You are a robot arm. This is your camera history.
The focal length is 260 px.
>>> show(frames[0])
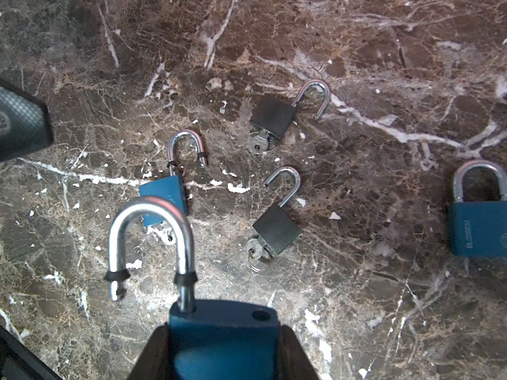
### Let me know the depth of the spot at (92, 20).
roughly 29.4 cm

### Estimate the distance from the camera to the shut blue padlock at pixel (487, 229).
roughly 19.2 cm

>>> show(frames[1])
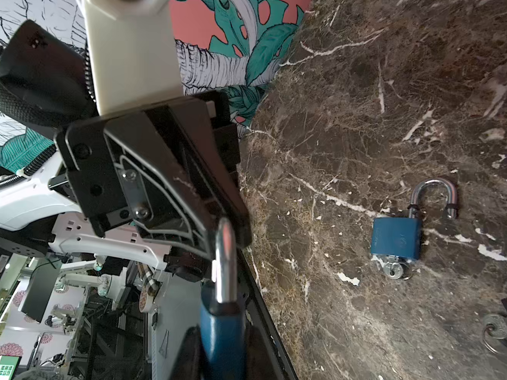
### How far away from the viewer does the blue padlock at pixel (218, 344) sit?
roughly 6.9 cm

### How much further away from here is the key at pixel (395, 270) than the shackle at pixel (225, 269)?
roughly 21.4 cm

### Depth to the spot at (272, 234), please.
roughly 47.9 cm

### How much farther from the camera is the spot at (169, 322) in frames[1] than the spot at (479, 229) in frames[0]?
53.3 cm

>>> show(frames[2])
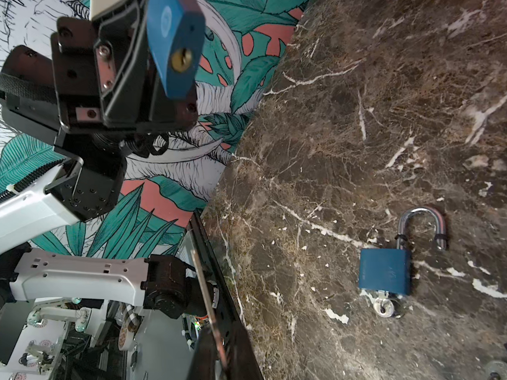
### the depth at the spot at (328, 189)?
roughly 38.2 cm

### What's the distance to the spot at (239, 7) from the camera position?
roughly 62.5 cm

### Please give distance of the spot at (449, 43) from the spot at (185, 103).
roughly 30.5 cm

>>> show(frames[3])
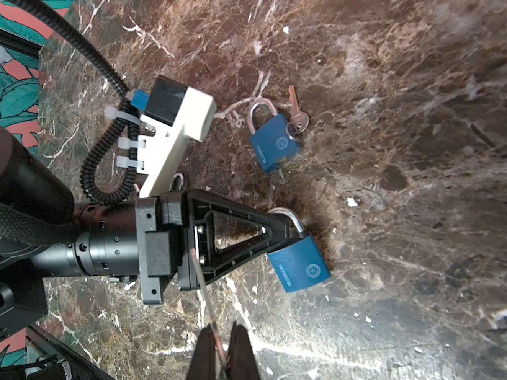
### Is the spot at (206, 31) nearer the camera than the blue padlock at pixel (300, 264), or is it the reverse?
the blue padlock at pixel (300, 264)

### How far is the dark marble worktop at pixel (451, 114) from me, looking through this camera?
roughly 17.8 cm

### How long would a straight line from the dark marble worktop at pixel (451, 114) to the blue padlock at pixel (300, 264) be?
roughly 13.3 cm

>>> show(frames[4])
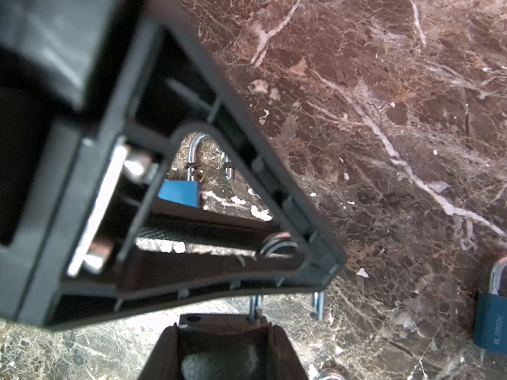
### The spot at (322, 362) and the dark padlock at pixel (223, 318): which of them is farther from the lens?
the spot at (322, 362)

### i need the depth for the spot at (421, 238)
roughly 21.0 cm

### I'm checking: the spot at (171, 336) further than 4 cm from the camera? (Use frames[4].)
yep

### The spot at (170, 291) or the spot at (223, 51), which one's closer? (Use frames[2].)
the spot at (170, 291)

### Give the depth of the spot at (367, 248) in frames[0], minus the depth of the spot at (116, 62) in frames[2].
5.8 cm

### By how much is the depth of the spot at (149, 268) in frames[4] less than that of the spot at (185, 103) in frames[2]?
13.2 cm

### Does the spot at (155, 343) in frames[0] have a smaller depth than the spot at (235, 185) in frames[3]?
yep

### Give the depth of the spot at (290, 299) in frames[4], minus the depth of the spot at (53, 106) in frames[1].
4.3 cm

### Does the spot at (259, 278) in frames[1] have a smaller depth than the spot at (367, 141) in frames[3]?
nope

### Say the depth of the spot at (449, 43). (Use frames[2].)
roughly 31.7 cm

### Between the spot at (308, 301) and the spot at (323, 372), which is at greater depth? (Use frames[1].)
the spot at (308, 301)

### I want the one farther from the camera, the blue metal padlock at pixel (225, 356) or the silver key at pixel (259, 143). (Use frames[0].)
the silver key

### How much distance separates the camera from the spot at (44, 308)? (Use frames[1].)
roughly 82.3 cm

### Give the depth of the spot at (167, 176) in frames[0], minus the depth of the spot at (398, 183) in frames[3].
4.5 cm

